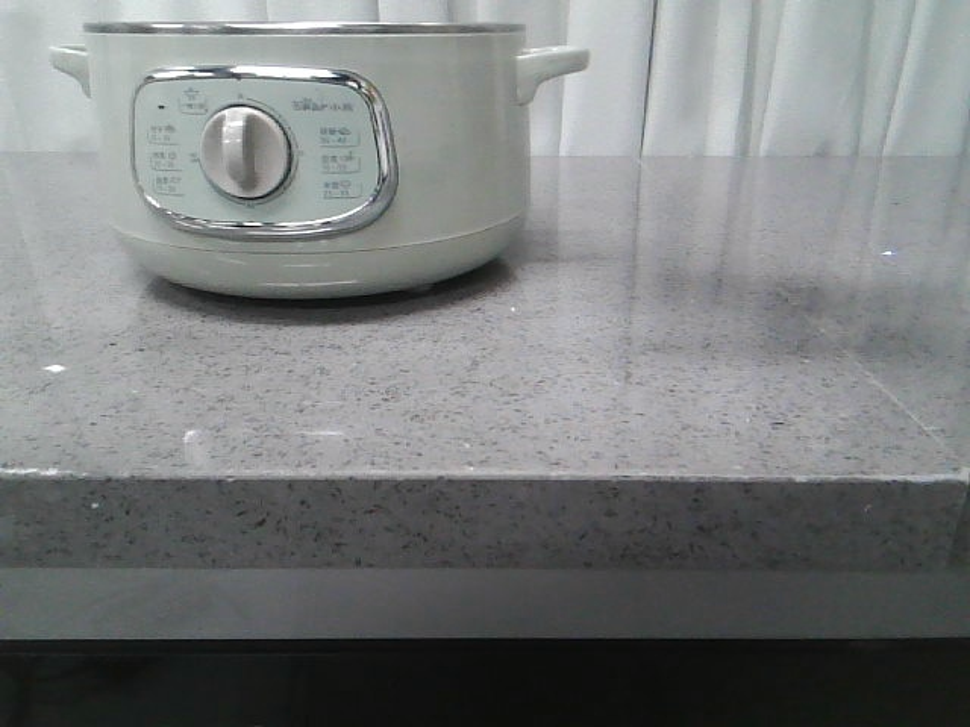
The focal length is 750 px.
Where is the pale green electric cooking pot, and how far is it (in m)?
(284, 161), 0.325 m
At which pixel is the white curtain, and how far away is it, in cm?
(658, 78), 80.2 cm
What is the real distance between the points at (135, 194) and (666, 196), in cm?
61.5
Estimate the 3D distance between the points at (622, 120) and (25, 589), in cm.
71.3
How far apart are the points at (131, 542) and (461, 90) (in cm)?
24.3
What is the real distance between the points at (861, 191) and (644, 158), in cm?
26.2
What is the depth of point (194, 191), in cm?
33.7
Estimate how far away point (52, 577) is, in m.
0.290
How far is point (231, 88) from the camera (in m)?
0.322
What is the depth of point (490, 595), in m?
0.294
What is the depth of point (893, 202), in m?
0.850
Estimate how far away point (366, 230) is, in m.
0.351
